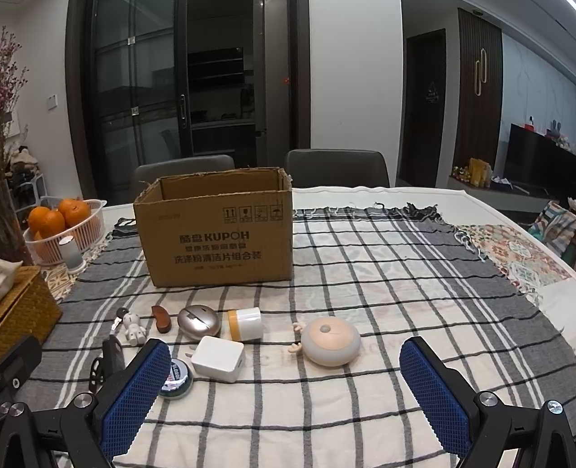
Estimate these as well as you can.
Let me know the depth of the spot at (x=423, y=49). (in feet) Round it. Reply in plain English.
Answer: In camera coordinates, the spot at (x=423, y=49) has a depth of 9 ft.
Any idea how far the spot at (x=339, y=101) is from the spot at (x=257, y=44)? (in feet) Round it. Reply in plain English.
Answer: Measured point to point, the spot at (x=339, y=101) and the spot at (x=257, y=44) are 2 ft apart.
How far off is the spot at (x=339, y=101) from whoever took this picture? (in feet) Round it. Reply in plain English.
Answer: The depth of the spot at (x=339, y=101) is 5 ft.
Determine whether the spot at (x=363, y=125) is located at a distance greater than 8 ft from the camera.
Answer: No.
Not the pixel distance, the real one: how far is the spot at (x=269, y=322) from the spot at (x=363, y=125)? (in feet) Round it. Reply in plain English.
Answer: The spot at (x=269, y=322) and the spot at (x=363, y=125) sit about 5 ft from each other.
